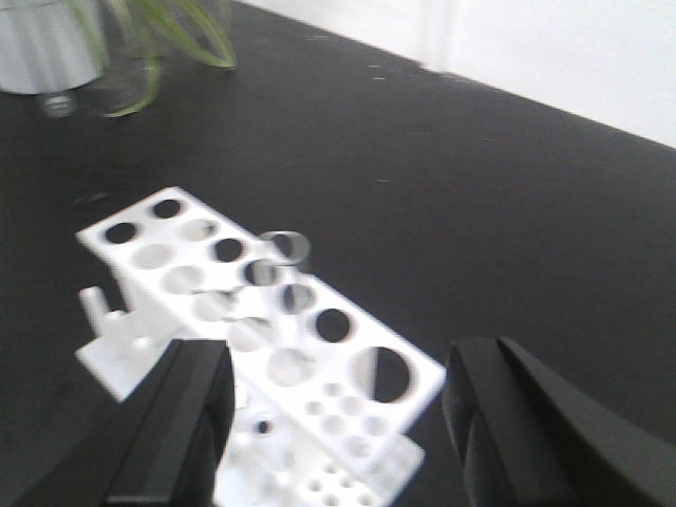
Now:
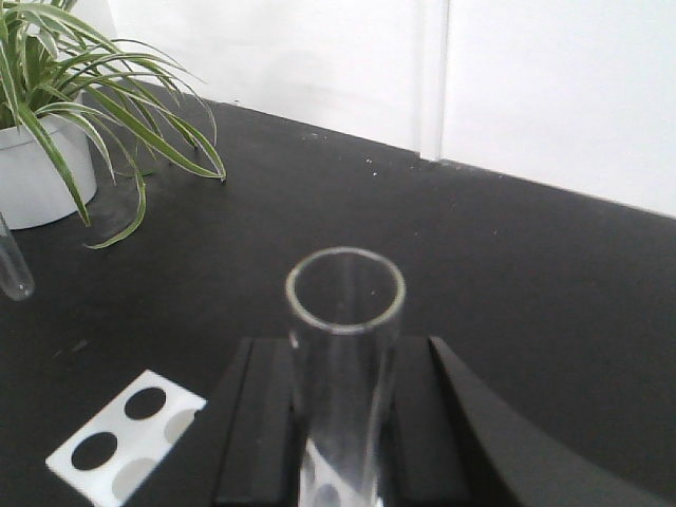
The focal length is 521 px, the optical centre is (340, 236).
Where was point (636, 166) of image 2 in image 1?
[625, 88]
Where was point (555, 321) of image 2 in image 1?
[528, 214]
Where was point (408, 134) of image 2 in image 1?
[413, 44]
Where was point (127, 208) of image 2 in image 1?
[138, 85]
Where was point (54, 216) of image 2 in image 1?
[67, 85]
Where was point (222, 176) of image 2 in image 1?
[232, 66]
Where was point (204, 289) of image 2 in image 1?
[210, 161]
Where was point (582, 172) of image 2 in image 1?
[575, 92]
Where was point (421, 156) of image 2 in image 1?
[424, 66]
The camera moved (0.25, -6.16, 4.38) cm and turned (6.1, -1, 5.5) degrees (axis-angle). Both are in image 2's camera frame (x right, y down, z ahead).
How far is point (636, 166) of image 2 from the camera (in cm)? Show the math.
Same point in image 1: (625, 88)
Lens distortion: small
Without the rotation = (625, 88) rotated by (-6.1, 1, -5.5) degrees = (616, 119)
Parallax in y = 119 - 166 = -47 px
Pixels from centre = 119 - 236 = -117 px
Depth = (focal length * move down - pixels from centre * move ahead) / parallax = (521 * (-6.16) - (-117) * 4.38) / (-47) = (-3209.36 - (-512.46)) / (-47) = -2696.9 / (-47) = 57.4 cm
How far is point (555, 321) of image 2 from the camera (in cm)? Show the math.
Same point in image 1: (528, 214)
Lens distortion: small
Without the rotation = (528, 214) rotated by (-6.1, 1, -5.5) degrees = (538, 251)
Parallax in y = 251 - 321 = -70 px
Pixels from centre = 251 - 236 = 15 px
Depth = (focal length * move down - pixels from centre * move ahead) / parallax = (521 * (-6.16) - 15 * 4.38) / (-70) = (-3209.36 - 65.7) / (-70) = -3275.06 / (-70) = 46.8 cm
